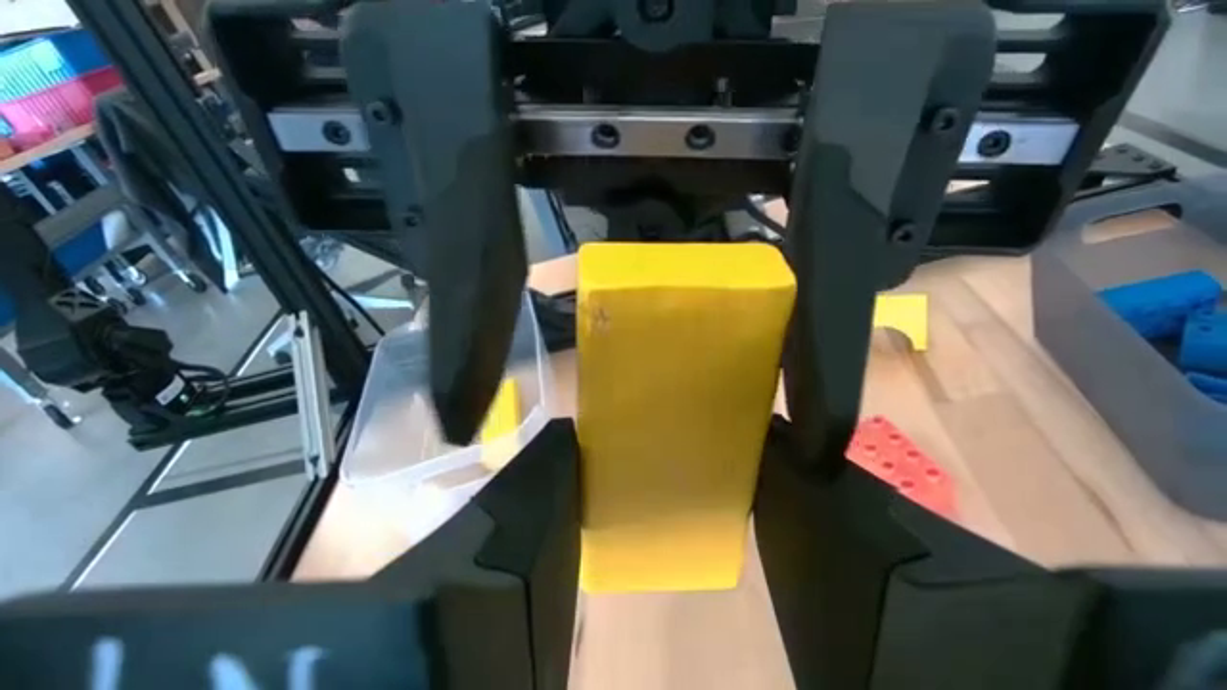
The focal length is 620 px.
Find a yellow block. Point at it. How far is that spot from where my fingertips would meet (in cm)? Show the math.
Where the fingertips would meet: pixel (672, 445), depth: about 10.9 cm
Yellow block: pixel (683, 309), depth: about 8.4 cm
Forward = object depth - fingertip depth = 8.4 - 10.9 = -2.5 cm
Right of the fingertips: about -0.1 cm
Down from the fingertips: about -2.3 cm
Straight-line distance = sqrt(forward^2 + right^2 + down^2) = sqrt((-2.5)^2 + (-0.1)^2 + (-2.3)^2) = 3.4 cm
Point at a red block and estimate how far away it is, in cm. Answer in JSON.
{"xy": [884, 451], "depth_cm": 36.5}
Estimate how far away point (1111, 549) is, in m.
0.30
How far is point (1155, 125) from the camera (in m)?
2.26
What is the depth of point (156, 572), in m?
1.70
